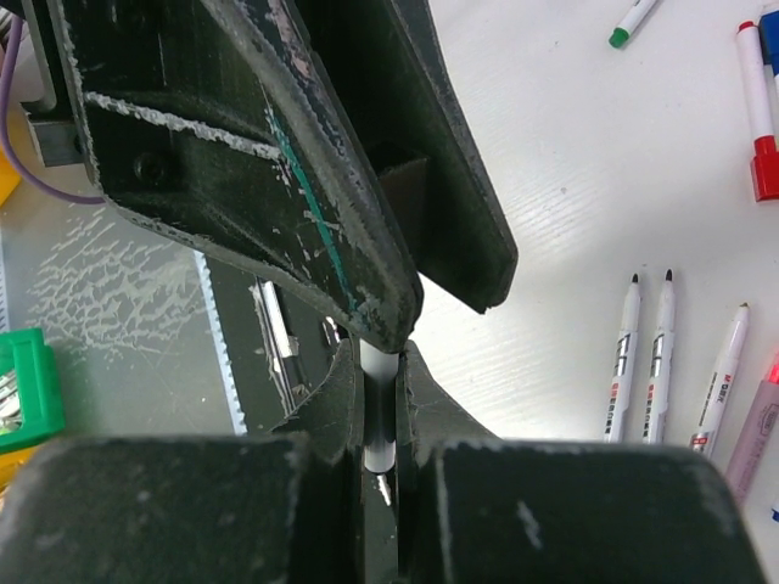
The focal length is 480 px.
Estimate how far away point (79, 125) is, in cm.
9.9
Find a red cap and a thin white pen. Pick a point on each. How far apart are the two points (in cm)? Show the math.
Red cap: at (767, 157), depth ≈ 25.4 cm
Thin white pen: at (666, 313), depth ≈ 27.1 cm
Offset in the image plane ≈ 9.6 cm
Depth offset = 27.1 - 25.4 = 1.7 cm
Straight-line distance = √(offset in the image plane² + depth offset²) = √(9.6² + 1.7²) = 9.7 cm
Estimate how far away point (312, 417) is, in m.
0.086
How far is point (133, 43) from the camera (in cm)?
9.4
